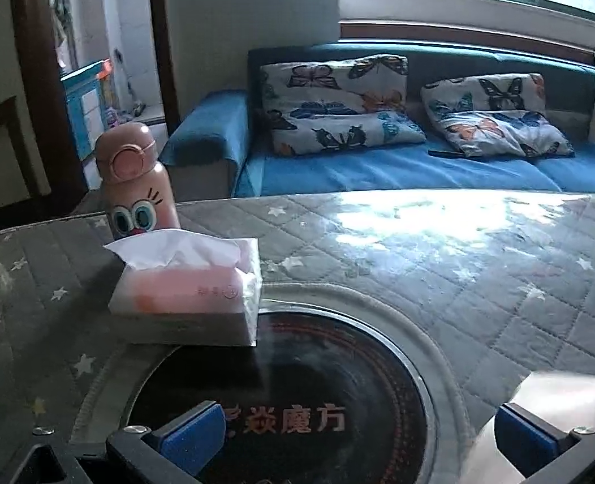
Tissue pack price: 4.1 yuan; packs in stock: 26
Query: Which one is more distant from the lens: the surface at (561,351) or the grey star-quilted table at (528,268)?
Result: grey star-quilted table at (528,268)
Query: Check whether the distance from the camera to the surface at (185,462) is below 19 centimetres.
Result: Yes
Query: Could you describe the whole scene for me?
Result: A table with a star-patterned grey cover fills the foreground, with a round black panel set in it and a tissue pack and a pink bottle standing nearby. Behind it is a blue sofa with two butterfly-print pillows, and an open doorway is on the left. Two gripper fingers with blue pads reach in from the bottom of the view.
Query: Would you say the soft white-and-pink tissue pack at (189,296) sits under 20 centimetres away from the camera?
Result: No
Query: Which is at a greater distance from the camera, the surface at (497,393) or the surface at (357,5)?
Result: surface at (357,5)
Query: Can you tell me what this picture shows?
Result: It shows a table with a quilted grey cover, holding a pack of tissues and a bottle with a cartoon face, in front of a sofa with patterned pillows.
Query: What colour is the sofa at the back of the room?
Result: The sofa is blue.
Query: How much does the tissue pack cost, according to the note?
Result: The tissue pack costs 4.1 yuan.
